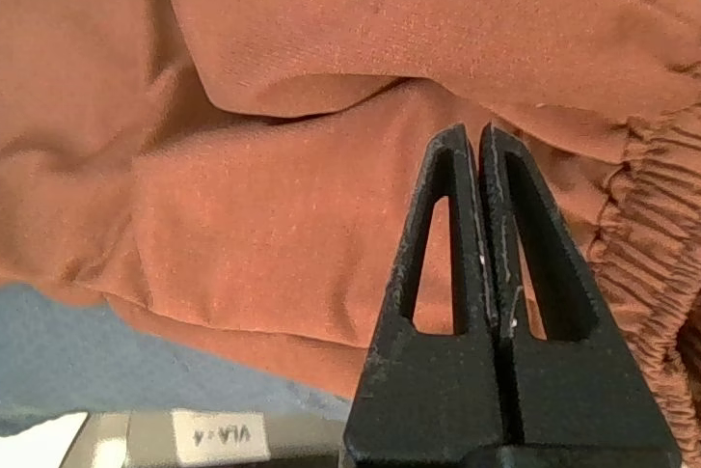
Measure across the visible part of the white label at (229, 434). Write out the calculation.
Real size: about 10.3 cm
Edge pixels: (174, 438), (265, 433)
Apparent size = sqrt((265 - 174)^2 + (438 - 433)^2) = 91 px
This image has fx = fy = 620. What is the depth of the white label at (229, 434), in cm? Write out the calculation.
Distance = focal length * real size / apparent size = 620 * 10.3 / 91 = 70.2 cm
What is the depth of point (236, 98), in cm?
20.7
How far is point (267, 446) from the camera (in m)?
0.66
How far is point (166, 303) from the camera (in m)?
0.27
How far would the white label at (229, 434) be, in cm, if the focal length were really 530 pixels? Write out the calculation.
Distance = focal length * real size / apparent size = 530 * 10.3 / 91 = 60.0 cm
